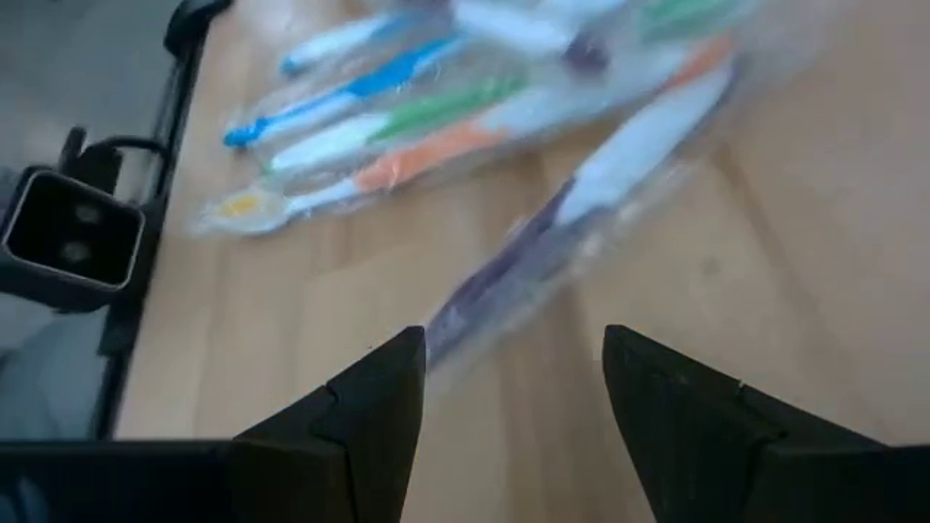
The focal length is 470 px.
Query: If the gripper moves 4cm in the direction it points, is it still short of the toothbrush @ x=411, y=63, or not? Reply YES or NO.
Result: YES
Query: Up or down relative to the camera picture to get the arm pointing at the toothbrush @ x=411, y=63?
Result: up
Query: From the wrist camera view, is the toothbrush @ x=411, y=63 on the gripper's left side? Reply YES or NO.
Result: YES
